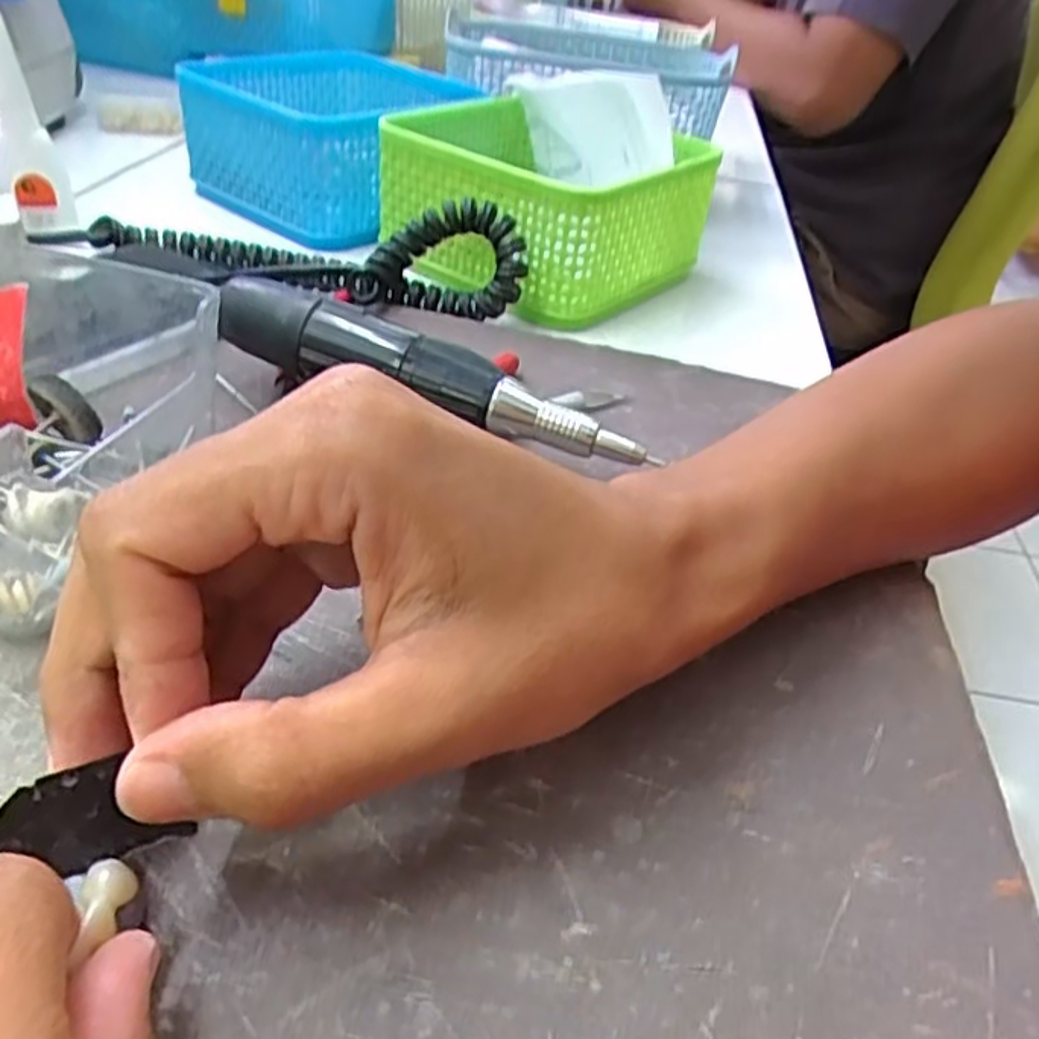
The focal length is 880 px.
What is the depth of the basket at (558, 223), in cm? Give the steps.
Endpoints: (378, 177), (700, 251)
Real size ≈ 16.6 cm
Size in pixels = sqrt((700 - 378)^2 + (251 - 177)^2) = 330 px
Distance from the camera = focal length * real size / size in pixels = 880 * 16.6 / 330 = 44.3 cm
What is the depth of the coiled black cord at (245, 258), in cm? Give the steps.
Endpoints: (31, 242), (524, 242)
Real size ≈ 22.2 cm
Size in pixels = 524 - 31 = 493 px
Distance from the camera = focal length * real size / size in pixels = 880 * 22.2 / 493 = 39.6 cm
